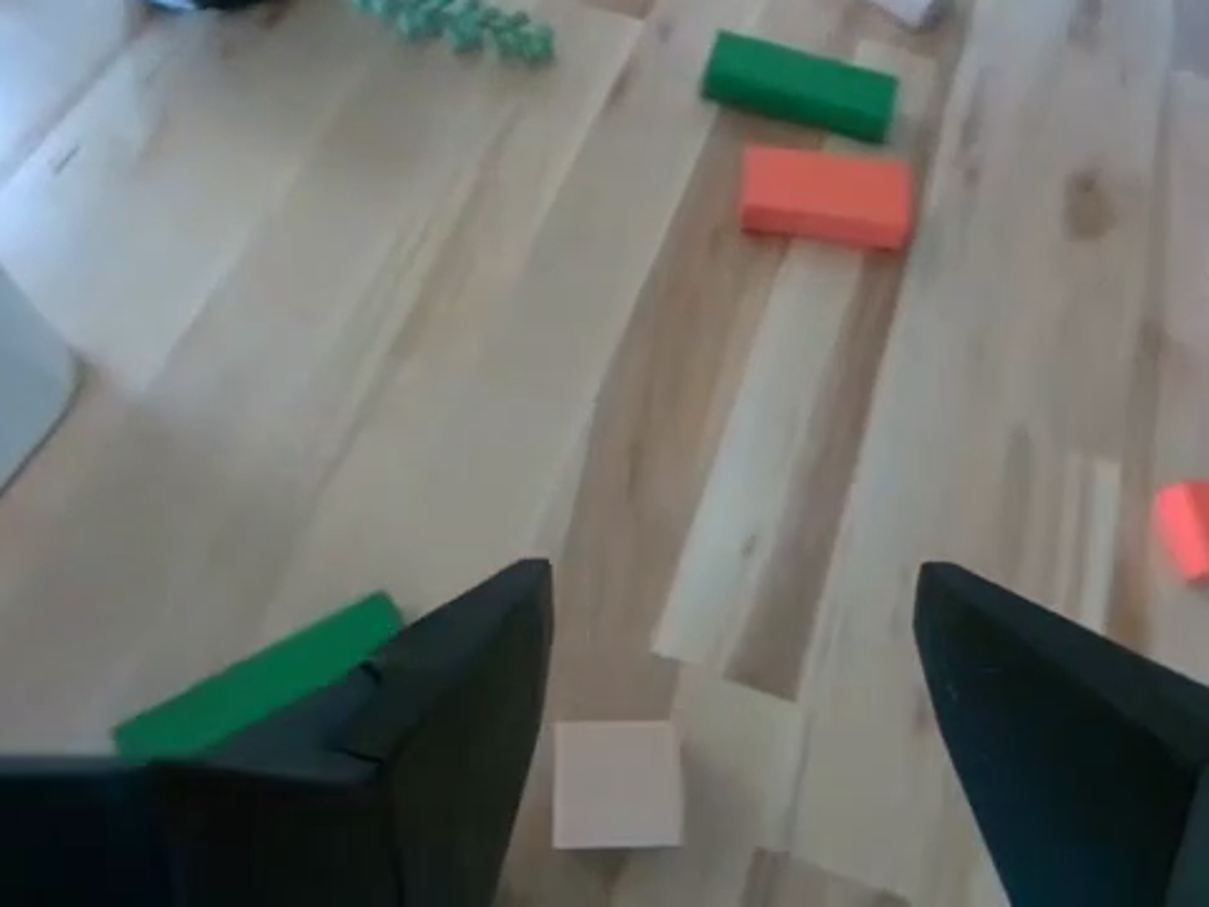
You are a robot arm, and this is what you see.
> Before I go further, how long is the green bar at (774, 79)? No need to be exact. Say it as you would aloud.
Seven centimetres
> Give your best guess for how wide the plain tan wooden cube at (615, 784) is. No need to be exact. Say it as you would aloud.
Three centimetres
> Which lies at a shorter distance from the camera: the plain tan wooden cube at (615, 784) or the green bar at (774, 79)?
The plain tan wooden cube
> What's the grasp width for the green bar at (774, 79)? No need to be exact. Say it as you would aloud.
Three centimetres
